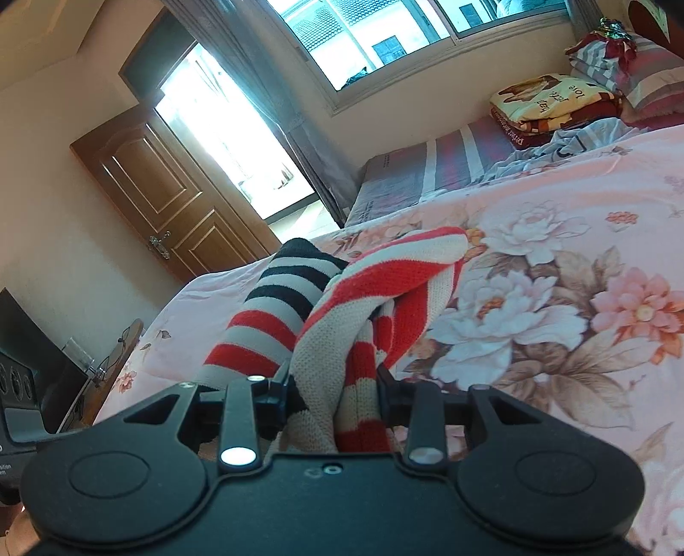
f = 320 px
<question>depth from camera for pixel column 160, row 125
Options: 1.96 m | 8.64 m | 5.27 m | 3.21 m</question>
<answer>1.96 m</answer>
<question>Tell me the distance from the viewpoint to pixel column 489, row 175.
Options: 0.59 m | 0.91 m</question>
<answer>0.91 m</answer>
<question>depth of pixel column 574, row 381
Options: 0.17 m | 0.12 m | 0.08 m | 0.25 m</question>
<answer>0.17 m</answer>
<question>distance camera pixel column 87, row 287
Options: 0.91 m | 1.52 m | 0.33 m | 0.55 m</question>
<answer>1.52 m</answer>
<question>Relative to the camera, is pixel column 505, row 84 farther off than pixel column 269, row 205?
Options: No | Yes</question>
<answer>No</answer>
